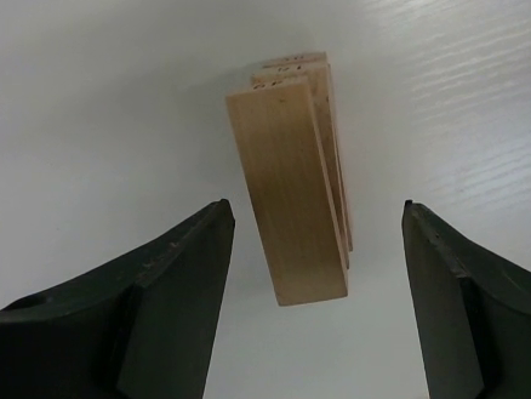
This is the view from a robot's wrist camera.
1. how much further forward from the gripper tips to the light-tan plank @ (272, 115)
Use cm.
approximately 1.8 centimeters
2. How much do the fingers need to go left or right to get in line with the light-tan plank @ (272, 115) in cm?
1.2 centimeters to the left
